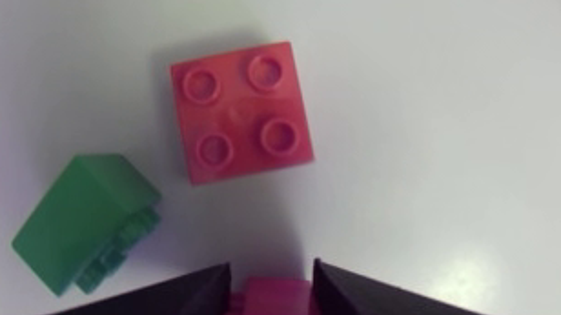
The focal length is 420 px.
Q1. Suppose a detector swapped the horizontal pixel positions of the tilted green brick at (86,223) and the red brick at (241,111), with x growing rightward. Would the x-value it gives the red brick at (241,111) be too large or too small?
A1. Too small.

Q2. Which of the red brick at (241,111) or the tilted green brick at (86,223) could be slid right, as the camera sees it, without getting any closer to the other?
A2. The red brick.

